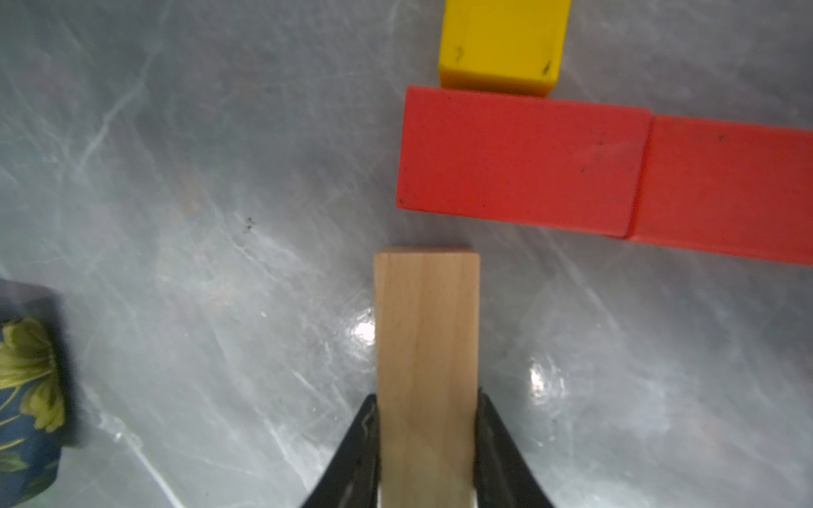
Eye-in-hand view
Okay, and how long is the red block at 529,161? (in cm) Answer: 5.9 cm
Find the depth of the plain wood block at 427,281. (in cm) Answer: 7.7 cm
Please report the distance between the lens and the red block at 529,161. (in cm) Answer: 7.1 cm
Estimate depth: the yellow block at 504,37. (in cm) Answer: 6.9 cm
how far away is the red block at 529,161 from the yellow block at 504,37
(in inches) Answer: 1.1 in
